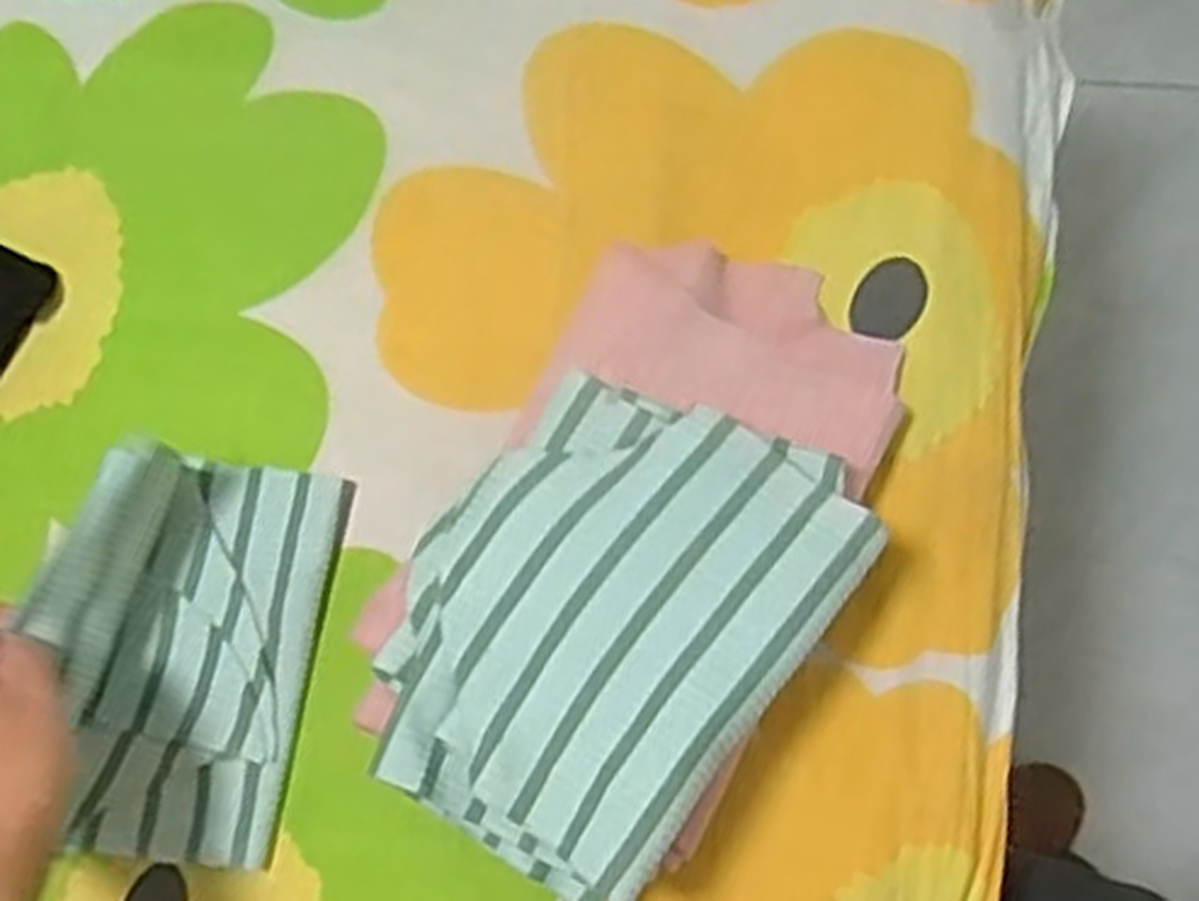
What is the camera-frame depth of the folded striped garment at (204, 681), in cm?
58.6
